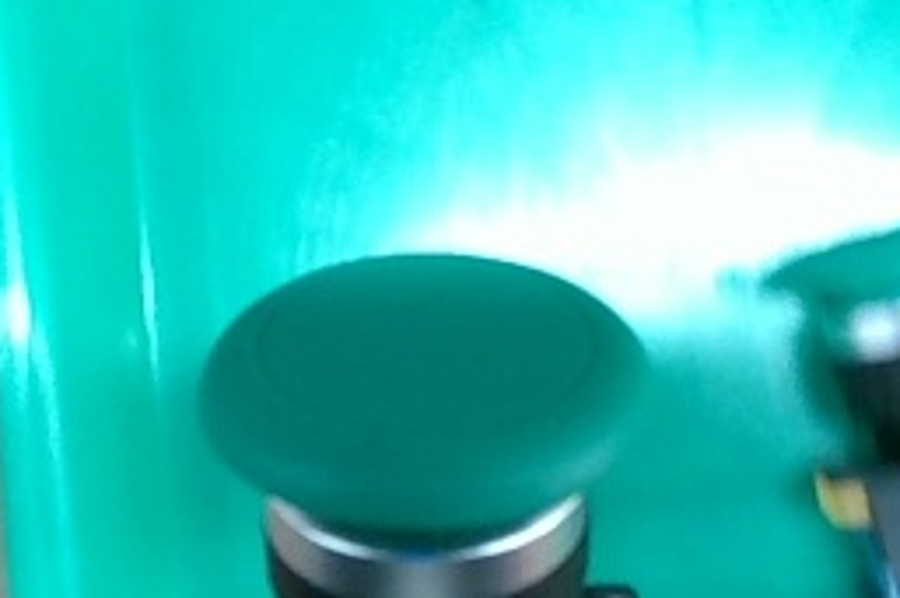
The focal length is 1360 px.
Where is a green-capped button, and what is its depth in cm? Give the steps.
Position in the image: (411, 396)
Edge pixels: (201, 389), (627, 407)
Size in pixels = sqrt((627 - 201)**2 + (407 - 389)**2) = 426 px
Physical size ~ 3.8 cm
Depth = focal length * physical size / size in pixels = 1360 * 3.8 / 426 = 12.1 cm
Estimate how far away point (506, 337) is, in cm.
12.7
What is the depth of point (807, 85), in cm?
24.7
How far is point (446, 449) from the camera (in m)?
0.112
